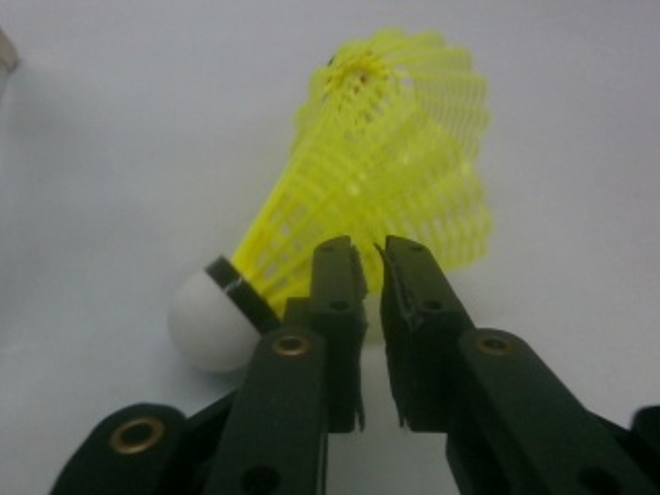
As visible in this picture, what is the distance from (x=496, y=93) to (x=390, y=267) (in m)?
0.18

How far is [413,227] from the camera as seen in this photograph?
0.372ft

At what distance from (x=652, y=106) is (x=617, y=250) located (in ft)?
0.42

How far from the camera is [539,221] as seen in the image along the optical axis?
0.18 meters

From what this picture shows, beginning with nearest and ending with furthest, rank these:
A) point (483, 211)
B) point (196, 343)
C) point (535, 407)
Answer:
point (535, 407), point (196, 343), point (483, 211)

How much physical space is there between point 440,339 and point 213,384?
0.229 feet

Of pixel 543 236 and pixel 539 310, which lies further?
pixel 543 236

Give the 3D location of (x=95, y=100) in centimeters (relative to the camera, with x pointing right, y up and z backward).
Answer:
(-9.7, 6.1, -18.2)

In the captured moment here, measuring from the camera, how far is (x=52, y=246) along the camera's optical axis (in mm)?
138

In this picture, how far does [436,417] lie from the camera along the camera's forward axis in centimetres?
7.1

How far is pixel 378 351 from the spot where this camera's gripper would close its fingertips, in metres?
0.02

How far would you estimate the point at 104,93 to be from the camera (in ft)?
0.61

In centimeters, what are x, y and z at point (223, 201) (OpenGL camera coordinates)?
(-3.8, 1.7, -16.0)

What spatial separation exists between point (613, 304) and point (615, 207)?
5.5cm

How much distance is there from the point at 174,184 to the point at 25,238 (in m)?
0.05

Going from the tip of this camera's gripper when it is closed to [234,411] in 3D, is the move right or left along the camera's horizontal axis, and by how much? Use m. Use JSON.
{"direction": "left", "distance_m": 0.020}

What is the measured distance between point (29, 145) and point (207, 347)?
0.12 meters

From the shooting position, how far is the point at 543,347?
145 mm

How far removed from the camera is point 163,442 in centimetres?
5.6

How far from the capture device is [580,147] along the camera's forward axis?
0.22 meters

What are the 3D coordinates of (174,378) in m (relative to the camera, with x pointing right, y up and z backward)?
(-0.042, -0.035, -0.120)

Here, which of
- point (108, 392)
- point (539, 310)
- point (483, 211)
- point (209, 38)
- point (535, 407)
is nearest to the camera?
point (535, 407)

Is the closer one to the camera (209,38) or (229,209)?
(229,209)

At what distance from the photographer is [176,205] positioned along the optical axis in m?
0.16

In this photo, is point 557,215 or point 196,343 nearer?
point 196,343

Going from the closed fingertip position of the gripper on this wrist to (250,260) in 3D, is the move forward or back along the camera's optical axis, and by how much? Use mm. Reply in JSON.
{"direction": "back", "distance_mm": 20}

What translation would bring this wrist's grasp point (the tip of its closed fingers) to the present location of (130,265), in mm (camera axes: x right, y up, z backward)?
(-70, 2, -25)
